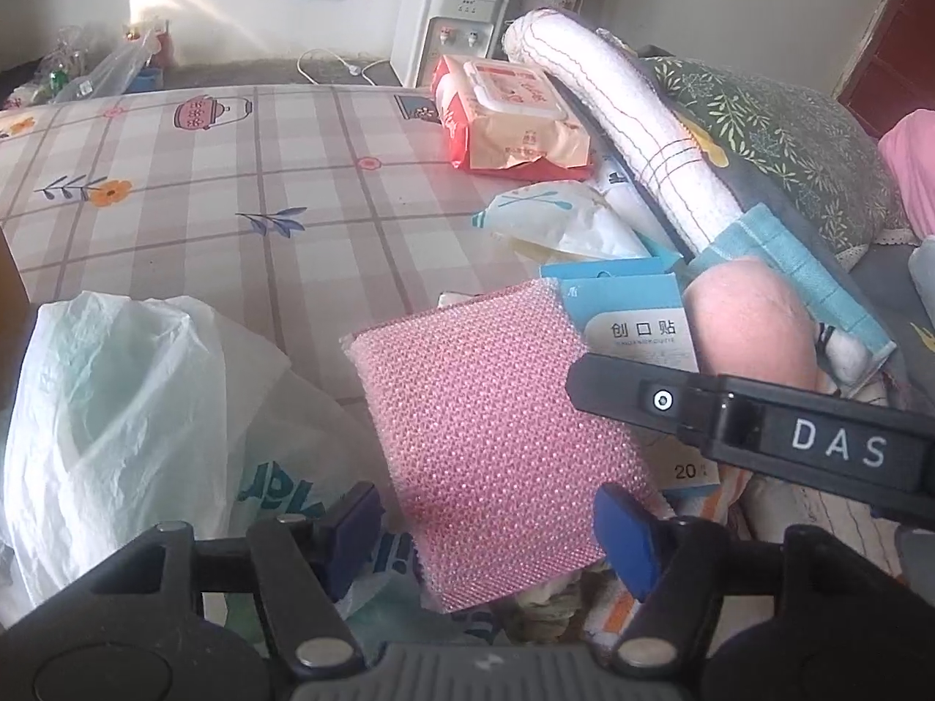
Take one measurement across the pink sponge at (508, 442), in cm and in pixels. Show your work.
Actual size ≈ 9.9 cm
Edges: (461, 303), (555, 580)
Apparent size = √((555 − 461)² + (580 − 303)²) = 293 px
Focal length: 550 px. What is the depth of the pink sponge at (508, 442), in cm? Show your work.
Distance = focal length × actual size / apparent size = 550 × 9.9 / 293 = 18.6 cm
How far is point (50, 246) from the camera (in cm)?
28.5
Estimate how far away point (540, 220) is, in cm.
32.8
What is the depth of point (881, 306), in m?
0.43
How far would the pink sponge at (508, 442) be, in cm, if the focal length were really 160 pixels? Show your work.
Distance = focal length × actual size / apparent size = 160 × 9.9 / 293 = 5.4 cm
